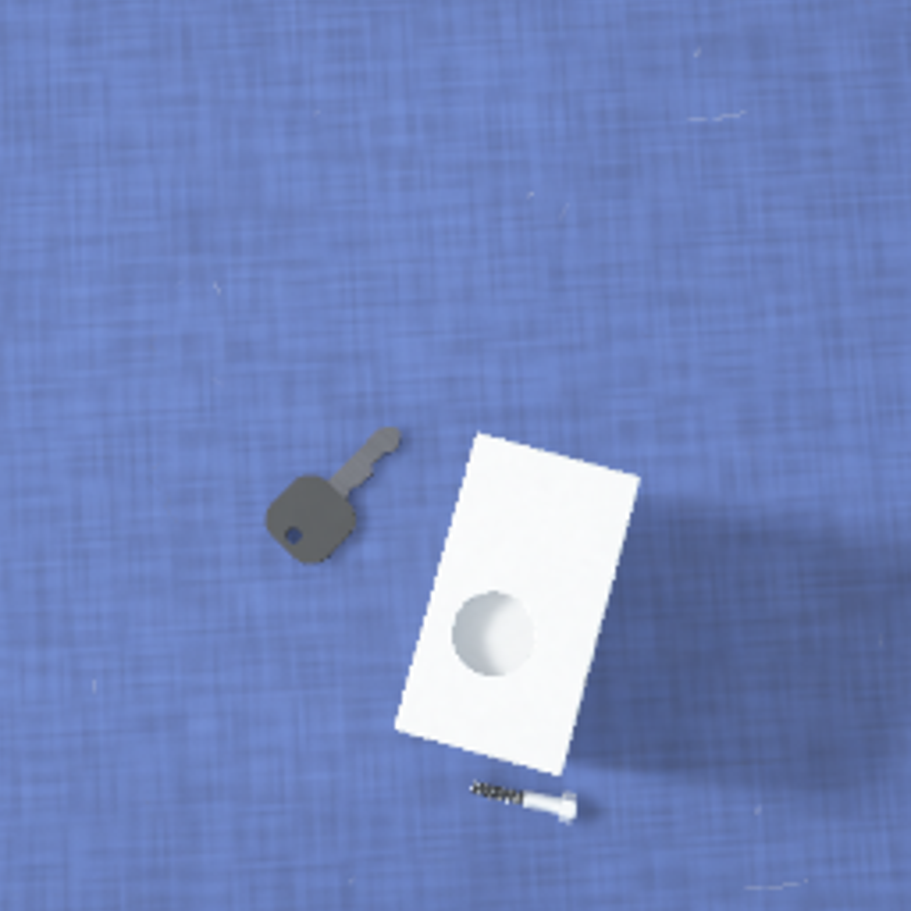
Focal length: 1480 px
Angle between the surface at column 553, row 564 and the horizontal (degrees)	0
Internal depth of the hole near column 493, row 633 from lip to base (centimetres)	0.6
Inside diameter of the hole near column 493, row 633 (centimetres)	1.7
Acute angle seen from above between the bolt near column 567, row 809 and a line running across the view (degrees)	12
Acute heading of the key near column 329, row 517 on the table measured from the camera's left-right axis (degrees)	46
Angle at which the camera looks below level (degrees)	81
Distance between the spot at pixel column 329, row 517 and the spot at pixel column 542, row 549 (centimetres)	8.5
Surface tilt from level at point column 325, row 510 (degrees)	1
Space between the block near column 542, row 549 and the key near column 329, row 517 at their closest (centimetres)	2.2
